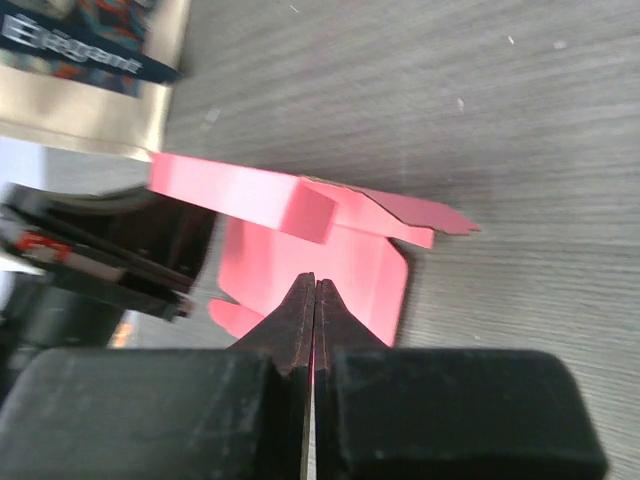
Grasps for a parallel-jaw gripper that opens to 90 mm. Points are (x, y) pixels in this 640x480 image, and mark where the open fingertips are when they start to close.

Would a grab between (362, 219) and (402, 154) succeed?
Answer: No

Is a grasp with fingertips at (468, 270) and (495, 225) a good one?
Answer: No

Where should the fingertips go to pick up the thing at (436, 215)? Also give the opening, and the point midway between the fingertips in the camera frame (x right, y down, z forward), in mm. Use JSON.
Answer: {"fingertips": [[405, 237], [436, 186]], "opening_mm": 27, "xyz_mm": [45, -12, 178]}

